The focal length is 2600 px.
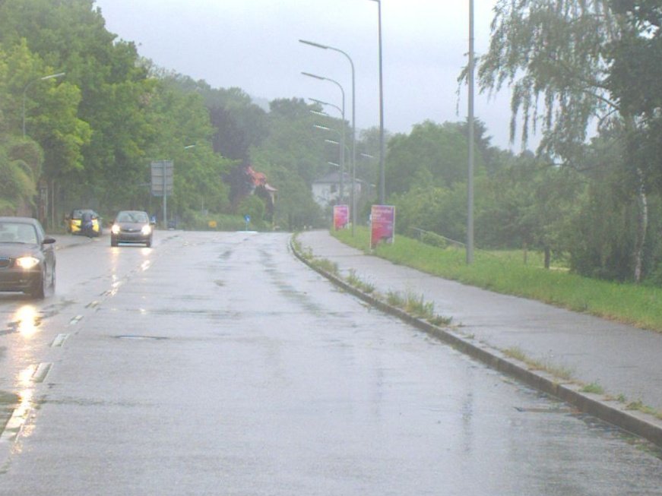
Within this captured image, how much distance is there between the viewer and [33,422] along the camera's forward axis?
18704 mm

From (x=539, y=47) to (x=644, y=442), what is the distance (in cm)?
6038

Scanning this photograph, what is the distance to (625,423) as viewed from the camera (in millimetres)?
20336

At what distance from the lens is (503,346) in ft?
94.1

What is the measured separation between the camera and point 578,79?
245 ft

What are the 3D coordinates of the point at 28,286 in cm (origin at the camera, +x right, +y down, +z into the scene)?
(-526, 67, 4510)

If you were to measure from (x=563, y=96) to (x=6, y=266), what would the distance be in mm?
33920

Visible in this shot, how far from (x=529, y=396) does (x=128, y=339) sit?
341 inches

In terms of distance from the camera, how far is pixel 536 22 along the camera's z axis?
255 ft

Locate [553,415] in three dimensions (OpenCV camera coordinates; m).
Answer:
(1.79, 1.34, 21.15)

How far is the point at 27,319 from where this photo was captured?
44824 mm

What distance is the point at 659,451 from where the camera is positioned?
59.4 ft

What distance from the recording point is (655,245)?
254 feet

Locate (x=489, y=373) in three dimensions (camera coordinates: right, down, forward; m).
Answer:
(1.59, 1.25, 26.30)

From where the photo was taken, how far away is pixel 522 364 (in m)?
26.8
